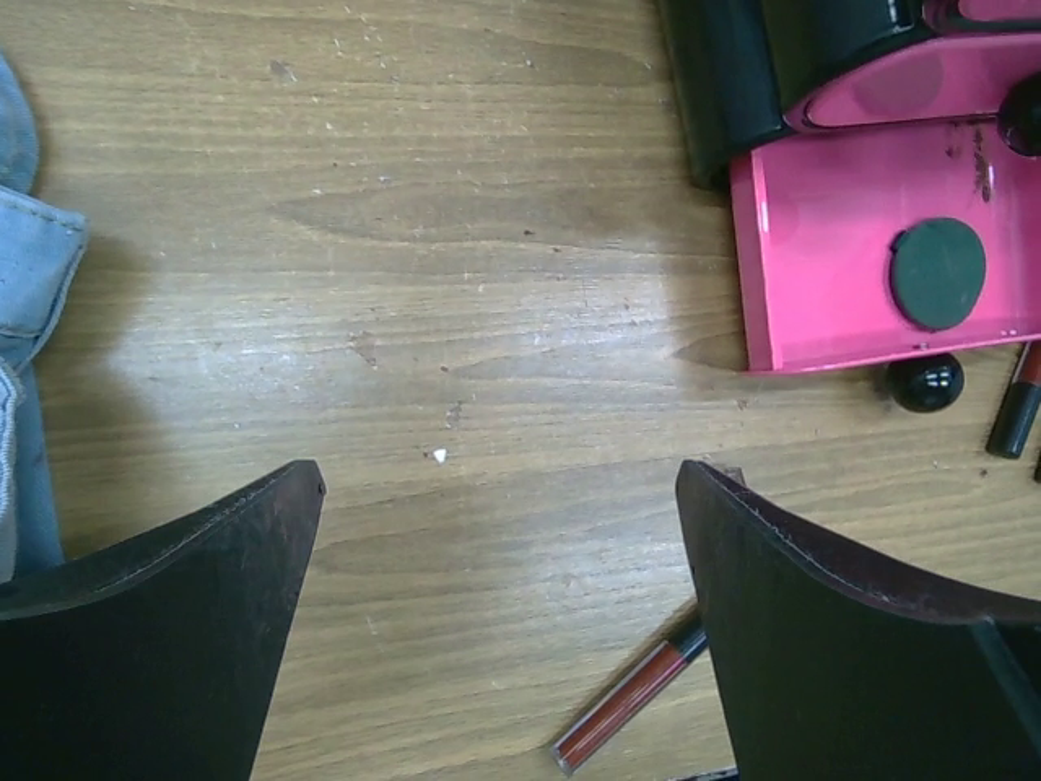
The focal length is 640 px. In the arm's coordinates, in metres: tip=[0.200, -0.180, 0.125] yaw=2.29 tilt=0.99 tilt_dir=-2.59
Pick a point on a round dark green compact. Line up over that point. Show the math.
Round dark green compact: pixel (937, 272)
Spot straight below the gripper: (440, 471)
Gap right in the image ≈ 0.230 m
Gap up in the image ≈ 0.092 m
Image right, in the arm's axes = (cos(yaw), sin(yaw)) = (cos(2.29), sin(2.29)) = (-0.659, 0.752)
Image up, in the arm's axes = (-sin(yaw), cos(yaw)) = (-0.752, -0.659)
Move = gap right × image right + gap up × image up = 0.230 × (-0.659, 0.752) + 0.092 × (-0.752, -0.659) = (-0.221, 0.112) m
Target = tip + move = (0.200, -0.180) + (-0.221, 0.112) = (-0.021, -0.068) m
Distance to move = √((-0.221)² + 0.112²) = 0.248 m
Already lined up (within 0.02 m)? 0.248 ≥ 0.02, so no
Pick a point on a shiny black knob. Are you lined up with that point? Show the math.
Shiny black knob: pixel (927, 383)
Spot straight below the gripper: (440, 471)
Gap right in the image ≈ 0.207 m
Gap up in the image ≈ 0.037 m
Image right, in the arm's axes = (cos(yaw), sin(yaw)) = (cos(2.29), sin(2.29)) = (-0.659, 0.752)
Image up, in the arm's axes = (-sin(yaw), cos(yaw)) = (-0.752, -0.659)
Move = gap right × image right + gap up × image up = 0.207 × (-0.659, 0.752) + 0.037 × (-0.752, -0.659) = (-0.164, 0.131) m
Target = tip + move = (0.200, -0.180) + (-0.164, 0.131) = (0.036, -0.049) m
Distance to move = √((-0.164)² + 0.131²) = 0.210 m
Lined up (within 0.02 m)? 0.210 ≥ 0.02, so no
